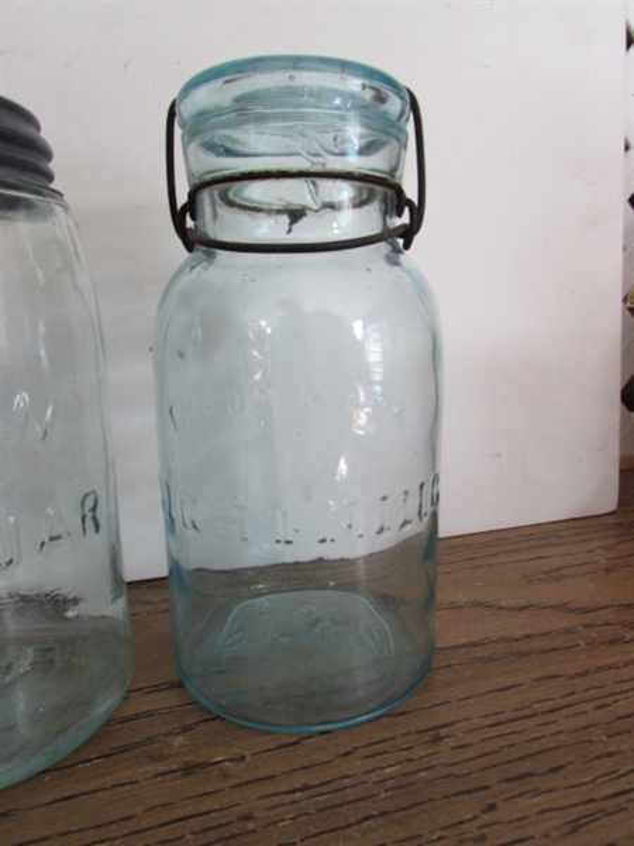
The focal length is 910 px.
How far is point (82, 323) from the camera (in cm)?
31.5
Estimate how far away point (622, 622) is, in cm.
32.9
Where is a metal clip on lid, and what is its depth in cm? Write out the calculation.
Position in the image: (300, 247)
Endpoints: (168, 199), (424, 193)
Size in pixels = √((424 − 168)² + (199 − 193)²) = 256 px
Real size ≈ 8.5 cm
Distance from the camera = focal length × real size ÷ size in pixels = 910 × 8.5 ÷ 256 = 30.2 cm
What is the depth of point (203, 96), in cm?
27.7
